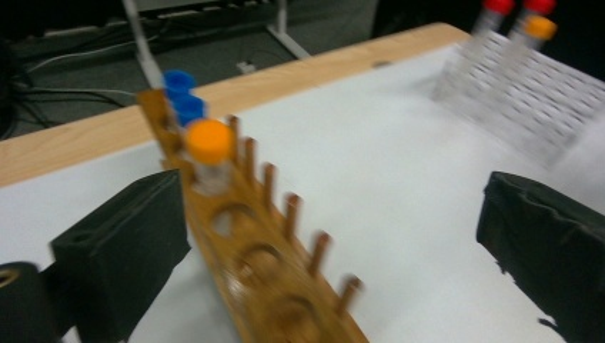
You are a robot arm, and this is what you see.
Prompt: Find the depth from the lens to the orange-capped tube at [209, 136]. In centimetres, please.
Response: 14.6 centimetres

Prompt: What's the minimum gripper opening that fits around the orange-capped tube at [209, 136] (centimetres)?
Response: 1.7 centimetres

